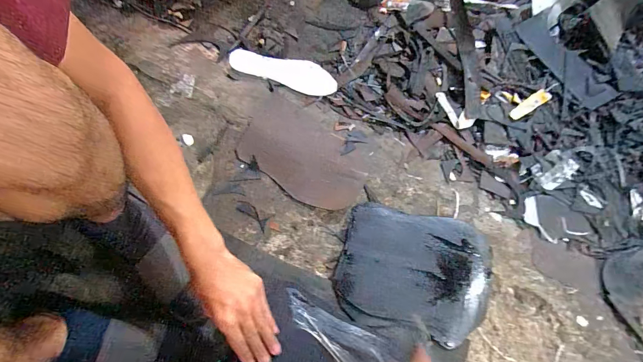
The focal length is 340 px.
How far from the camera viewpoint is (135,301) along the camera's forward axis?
512 mm

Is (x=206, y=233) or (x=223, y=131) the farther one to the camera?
(x=223, y=131)

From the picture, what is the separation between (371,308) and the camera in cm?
58.3

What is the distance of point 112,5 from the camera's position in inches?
28.04

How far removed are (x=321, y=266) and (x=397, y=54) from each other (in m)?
0.509

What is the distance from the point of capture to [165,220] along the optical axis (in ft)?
1.332

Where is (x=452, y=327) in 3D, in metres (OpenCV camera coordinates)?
(0.227, 0.255, 0.586)

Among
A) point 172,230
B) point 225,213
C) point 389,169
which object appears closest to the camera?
point 172,230

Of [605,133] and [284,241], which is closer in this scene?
[284,241]

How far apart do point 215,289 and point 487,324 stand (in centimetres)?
49.3

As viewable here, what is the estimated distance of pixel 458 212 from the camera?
2.170 feet

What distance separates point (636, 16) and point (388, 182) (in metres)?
0.760

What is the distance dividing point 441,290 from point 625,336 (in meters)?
0.353

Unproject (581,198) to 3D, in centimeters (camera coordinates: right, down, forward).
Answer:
(53.5, 3.6, 69.3)

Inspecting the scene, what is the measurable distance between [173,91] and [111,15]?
23.8 cm

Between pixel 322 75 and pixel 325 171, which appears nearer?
pixel 325 171

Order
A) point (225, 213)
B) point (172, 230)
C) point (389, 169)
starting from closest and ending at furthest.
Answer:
point (172, 230) → point (225, 213) → point (389, 169)

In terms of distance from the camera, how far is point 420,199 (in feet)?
2.161

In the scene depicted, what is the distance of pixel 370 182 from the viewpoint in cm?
65.8

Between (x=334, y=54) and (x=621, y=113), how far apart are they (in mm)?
621

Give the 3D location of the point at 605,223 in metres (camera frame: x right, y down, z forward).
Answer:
(0.573, 0.086, 0.678)

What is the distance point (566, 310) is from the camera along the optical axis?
61.7cm

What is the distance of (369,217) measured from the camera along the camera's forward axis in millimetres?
633
